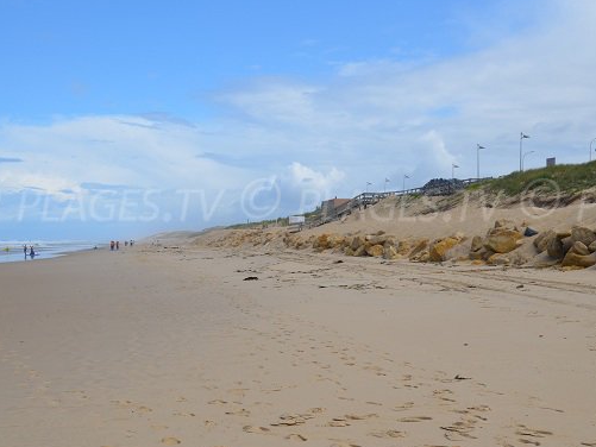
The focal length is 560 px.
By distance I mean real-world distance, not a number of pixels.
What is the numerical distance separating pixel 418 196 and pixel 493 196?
798 cm

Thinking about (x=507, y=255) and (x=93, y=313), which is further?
(x=507, y=255)

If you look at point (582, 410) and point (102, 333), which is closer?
point (582, 410)

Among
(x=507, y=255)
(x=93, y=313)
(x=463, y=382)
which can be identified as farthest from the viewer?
(x=507, y=255)

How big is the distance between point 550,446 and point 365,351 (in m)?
3.01

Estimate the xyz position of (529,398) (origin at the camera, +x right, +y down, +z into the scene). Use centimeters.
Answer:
(183, 138, 439)

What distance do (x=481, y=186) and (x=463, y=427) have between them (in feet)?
109

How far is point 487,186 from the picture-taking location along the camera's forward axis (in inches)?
1345

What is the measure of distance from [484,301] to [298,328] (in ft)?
11.9

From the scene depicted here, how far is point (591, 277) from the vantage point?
11255 millimetres

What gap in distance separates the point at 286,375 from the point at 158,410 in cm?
142

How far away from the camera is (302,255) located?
27575 millimetres

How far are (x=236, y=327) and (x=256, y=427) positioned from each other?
4.38 meters

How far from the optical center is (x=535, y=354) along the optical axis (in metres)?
5.83

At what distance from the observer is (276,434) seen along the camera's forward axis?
3801 mm

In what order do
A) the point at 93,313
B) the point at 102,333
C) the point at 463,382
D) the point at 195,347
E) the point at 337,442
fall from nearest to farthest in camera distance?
the point at 337,442 < the point at 463,382 < the point at 195,347 < the point at 102,333 < the point at 93,313

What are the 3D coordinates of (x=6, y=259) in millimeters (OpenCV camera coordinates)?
(-20683, 2580, 39380)

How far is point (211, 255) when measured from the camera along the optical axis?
117 feet

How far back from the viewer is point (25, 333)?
337 inches

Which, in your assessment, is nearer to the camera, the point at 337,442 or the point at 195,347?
the point at 337,442

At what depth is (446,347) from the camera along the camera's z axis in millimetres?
6399

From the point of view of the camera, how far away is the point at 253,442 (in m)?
3.66

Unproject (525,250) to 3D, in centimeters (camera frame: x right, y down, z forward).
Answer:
(614, 73, 1509)
